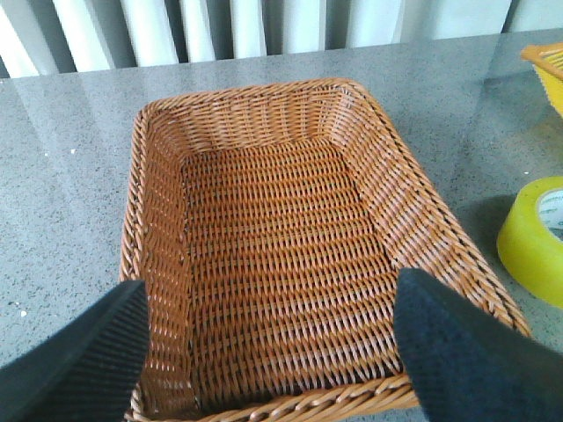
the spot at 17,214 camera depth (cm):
42.1
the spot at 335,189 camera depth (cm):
42.3
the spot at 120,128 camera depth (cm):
52.7
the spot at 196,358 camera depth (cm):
29.5
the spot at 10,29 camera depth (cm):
57.1
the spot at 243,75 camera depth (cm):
62.9
